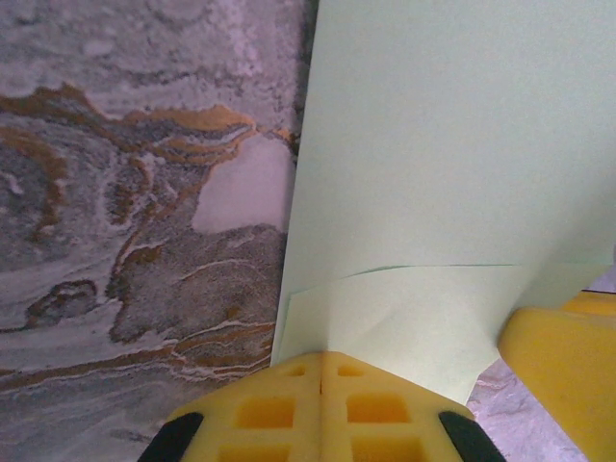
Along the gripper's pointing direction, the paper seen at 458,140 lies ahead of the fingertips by 0.010 metres.
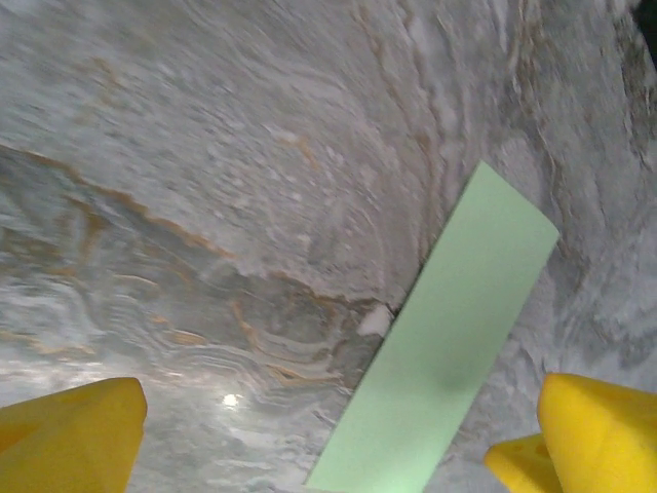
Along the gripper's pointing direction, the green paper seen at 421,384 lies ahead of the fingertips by 0.114 metres.
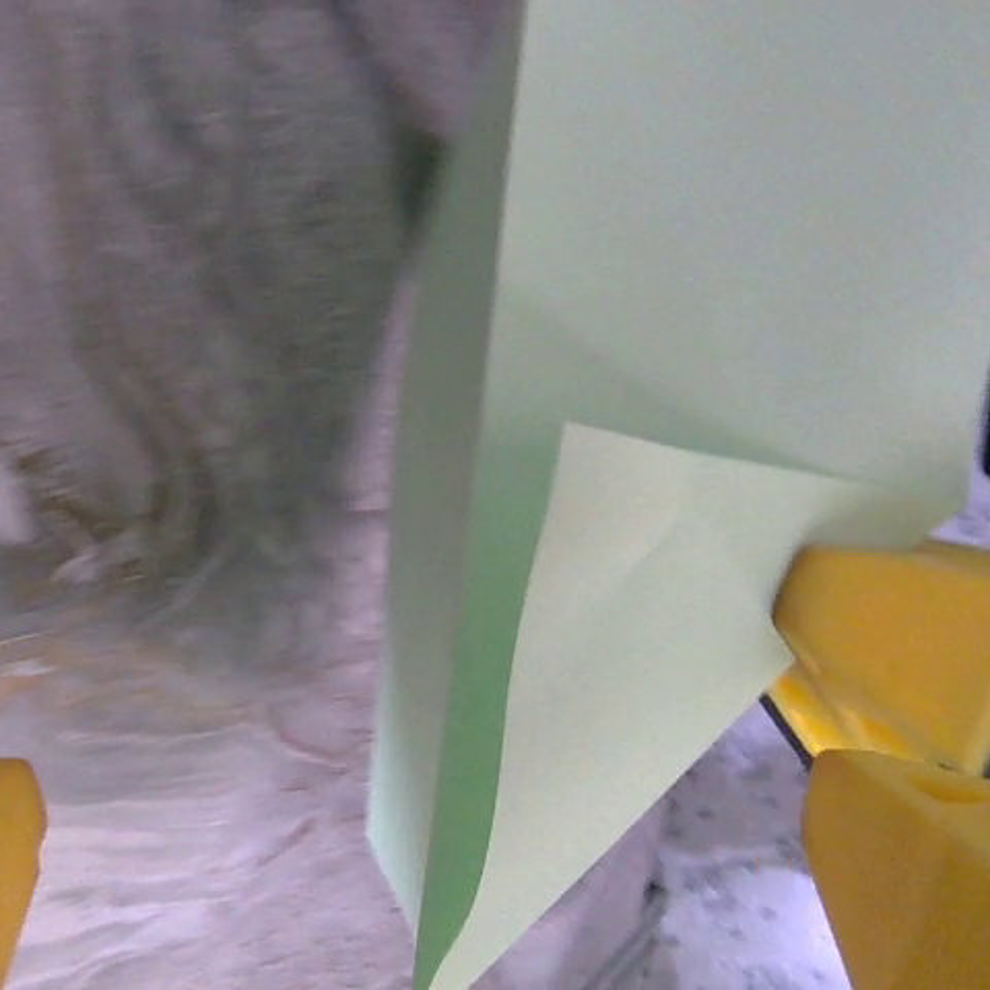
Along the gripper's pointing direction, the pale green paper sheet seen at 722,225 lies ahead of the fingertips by 0.070 metres.
